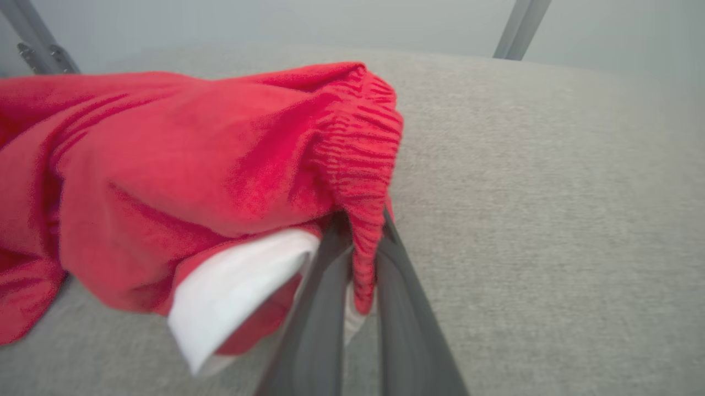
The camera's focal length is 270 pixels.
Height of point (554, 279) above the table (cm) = 0.0
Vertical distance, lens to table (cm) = 12.0
